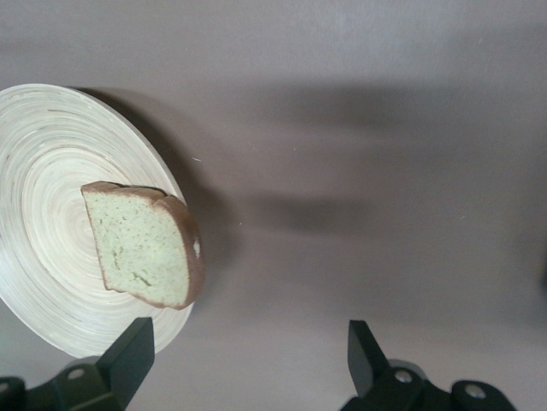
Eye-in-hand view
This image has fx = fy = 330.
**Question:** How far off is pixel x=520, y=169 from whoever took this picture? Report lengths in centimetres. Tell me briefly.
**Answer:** The distance between the lens and pixel x=520, y=169 is 26.4 centimetres.

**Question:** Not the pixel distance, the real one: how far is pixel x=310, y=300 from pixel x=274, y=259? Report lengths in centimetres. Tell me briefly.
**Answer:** The straight-line distance between pixel x=310, y=300 and pixel x=274, y=259 is 6.2 centimetres.

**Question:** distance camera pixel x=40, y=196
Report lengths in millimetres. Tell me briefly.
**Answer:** In camera coordinates, pixel x=40, y=196 has a depth of 379 millimetres.

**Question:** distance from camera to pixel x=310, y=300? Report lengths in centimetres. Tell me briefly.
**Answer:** The range from the camera to pixel x=310, y=300 is 36.0 centimetres.

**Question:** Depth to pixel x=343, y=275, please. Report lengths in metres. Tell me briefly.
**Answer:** Pixel x=343, y=275 sits 0.338 metres from the camera.

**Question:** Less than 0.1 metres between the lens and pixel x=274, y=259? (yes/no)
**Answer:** No

